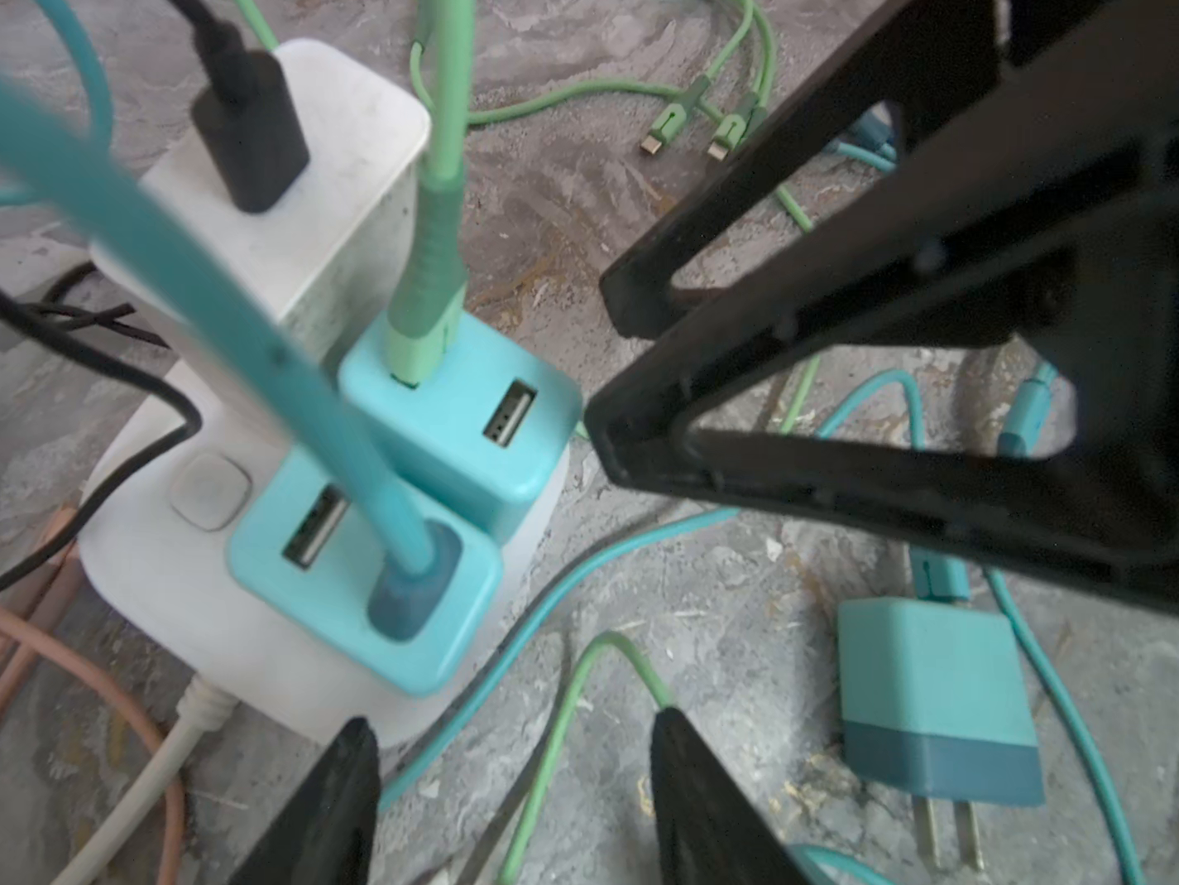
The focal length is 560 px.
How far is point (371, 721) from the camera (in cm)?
12.9
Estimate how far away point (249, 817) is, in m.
0.137
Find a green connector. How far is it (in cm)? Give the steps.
Pixel: (664, 128)
Edges: (647, 153), (706, 77)
Apparent span = √((706 - 647)² + (153 - 77)²) = 96 px
Physical span ≈ 3.8 cm
Depth = focal length × physical span / apparent span = 560 × 3.8 / 96 = 22.2 cm
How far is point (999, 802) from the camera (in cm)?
14.1
